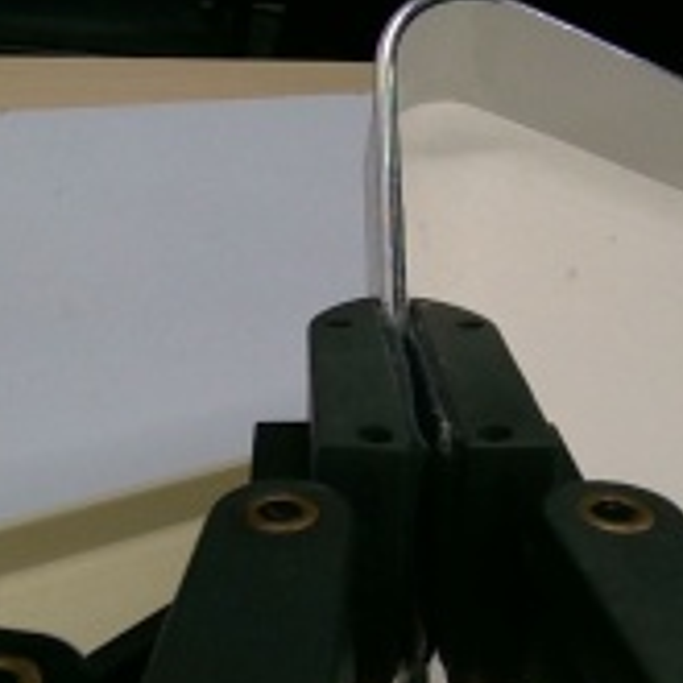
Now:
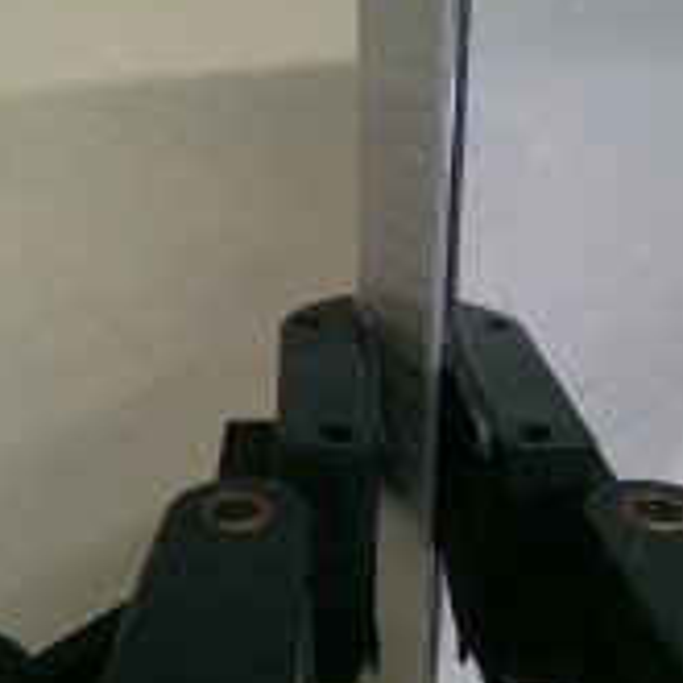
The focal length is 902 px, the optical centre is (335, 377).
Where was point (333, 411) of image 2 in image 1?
on the gripper
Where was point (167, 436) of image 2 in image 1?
out of view
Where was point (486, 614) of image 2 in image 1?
on the gripper
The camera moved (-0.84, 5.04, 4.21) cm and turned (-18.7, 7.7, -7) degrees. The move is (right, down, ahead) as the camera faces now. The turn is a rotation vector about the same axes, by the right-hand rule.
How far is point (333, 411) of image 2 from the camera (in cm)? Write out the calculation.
Same point in image 1: it moves with the camera, so can't triangulate
Estimated depth ≈ 8.6 cm
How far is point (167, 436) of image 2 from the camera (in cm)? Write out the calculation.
Same point in image 1: out of view, so can't triangulate
Estimated depth ≈ 15.1 cm
